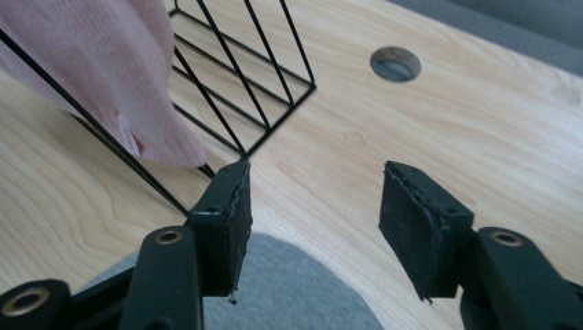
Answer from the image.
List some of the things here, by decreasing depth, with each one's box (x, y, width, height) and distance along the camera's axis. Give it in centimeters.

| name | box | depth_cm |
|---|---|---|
| black wire basket | [0, 0, 316, 216] | 27.6 |
| gray round mat | [92, 234, 290, 96] | 19.3 |

